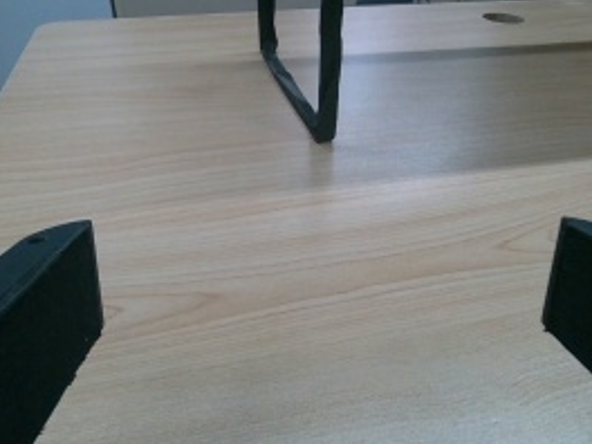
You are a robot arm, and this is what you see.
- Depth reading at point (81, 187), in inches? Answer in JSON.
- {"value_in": 10.2}
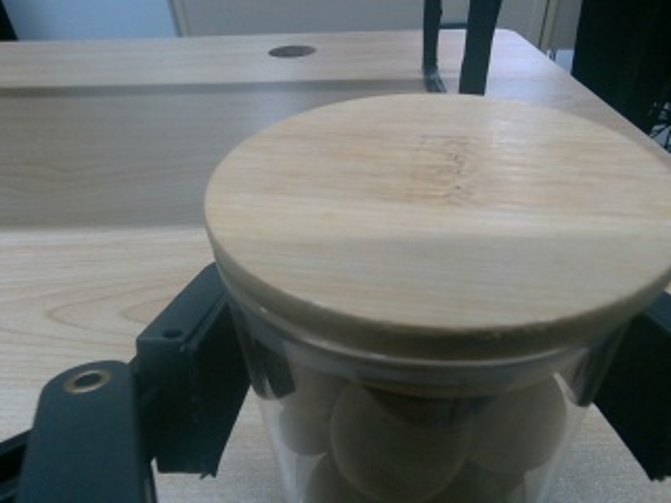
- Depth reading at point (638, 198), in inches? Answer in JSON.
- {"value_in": 2.5}
